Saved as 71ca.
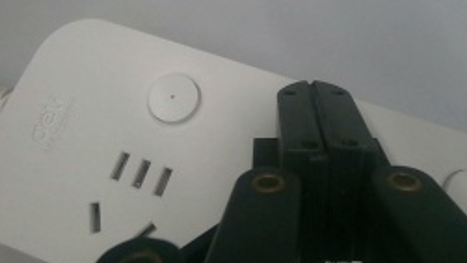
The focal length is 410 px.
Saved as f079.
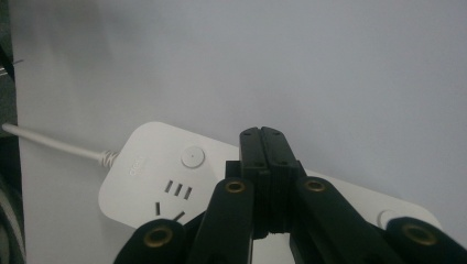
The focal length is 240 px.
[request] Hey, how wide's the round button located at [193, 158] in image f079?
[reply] About 14 mm.
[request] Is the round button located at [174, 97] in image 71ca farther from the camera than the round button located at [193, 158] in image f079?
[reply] No.
